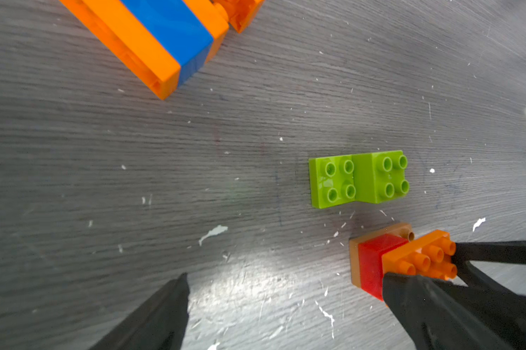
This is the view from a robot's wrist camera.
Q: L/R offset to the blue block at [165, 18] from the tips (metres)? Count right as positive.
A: -0.05
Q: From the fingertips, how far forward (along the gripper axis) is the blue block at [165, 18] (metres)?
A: 0.05
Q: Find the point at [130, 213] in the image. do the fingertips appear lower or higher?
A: lower
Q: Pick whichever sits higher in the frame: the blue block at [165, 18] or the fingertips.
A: the blue block at [165, 18]
